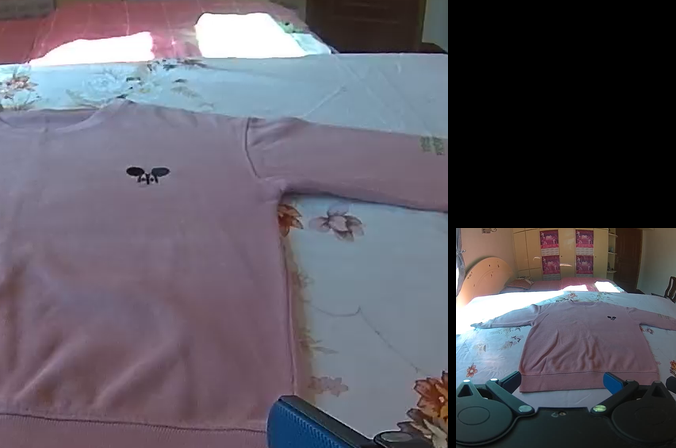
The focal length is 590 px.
**Question:** Please tell me whether the small dark logo @ (149, 175) or the floral bedsheet @ (433, 328) is farther from the camera.
**Answer:** small dark logo

**Question:** Estimate, in the real 3D scene, the distance from pixel (112, 57) to the pink long-sleeved sweater @ (20, 281). Answer in millimetres. Digits only.
**Answer:** 1309

**Question:** How far is the small dark logo @ (149, 175) from the floral bedsheet @ (433, 328)? Answer in millimetres. Digits only.
**Answer:** 315

